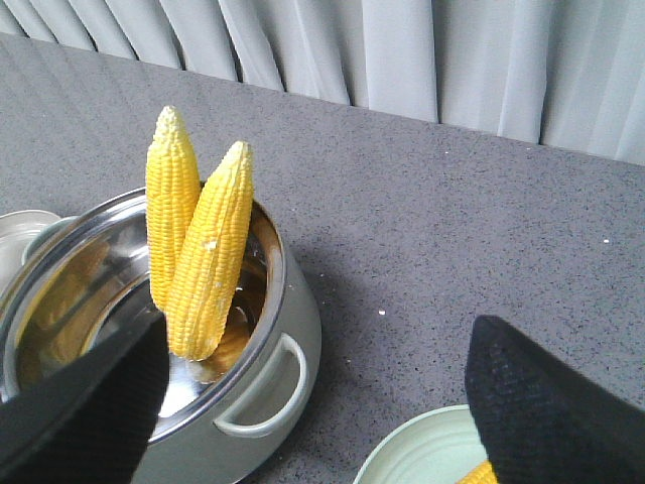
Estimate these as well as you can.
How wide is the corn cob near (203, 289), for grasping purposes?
It's about 4.7 cm across.
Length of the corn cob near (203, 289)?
Roughly 17.5 cm.
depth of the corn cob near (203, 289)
Close to 38.2 cm.
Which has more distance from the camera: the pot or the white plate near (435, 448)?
It's the pot.
